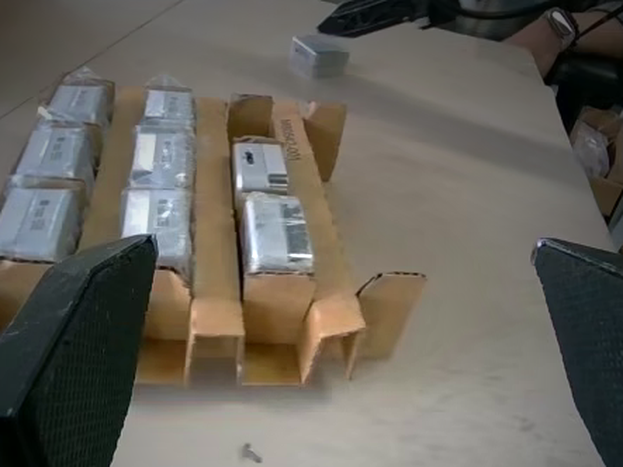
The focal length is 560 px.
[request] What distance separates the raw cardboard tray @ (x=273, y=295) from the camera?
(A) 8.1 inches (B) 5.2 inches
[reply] (A)
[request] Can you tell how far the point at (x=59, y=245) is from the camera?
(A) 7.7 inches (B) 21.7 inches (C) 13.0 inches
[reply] (A)
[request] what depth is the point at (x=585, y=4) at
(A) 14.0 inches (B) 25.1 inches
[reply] (A)
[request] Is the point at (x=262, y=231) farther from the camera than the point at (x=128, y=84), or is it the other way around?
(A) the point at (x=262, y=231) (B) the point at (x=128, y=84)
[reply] (B)
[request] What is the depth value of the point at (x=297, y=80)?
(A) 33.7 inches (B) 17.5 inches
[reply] (B)
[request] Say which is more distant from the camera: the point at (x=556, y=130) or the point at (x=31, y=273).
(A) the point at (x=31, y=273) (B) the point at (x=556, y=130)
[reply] (B)
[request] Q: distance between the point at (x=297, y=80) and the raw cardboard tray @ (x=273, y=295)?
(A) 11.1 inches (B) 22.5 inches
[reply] (A)
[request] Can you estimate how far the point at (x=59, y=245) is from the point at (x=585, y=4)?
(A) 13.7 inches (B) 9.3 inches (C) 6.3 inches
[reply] (A)
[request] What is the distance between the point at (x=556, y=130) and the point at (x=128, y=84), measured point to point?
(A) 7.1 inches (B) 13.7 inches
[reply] (B)
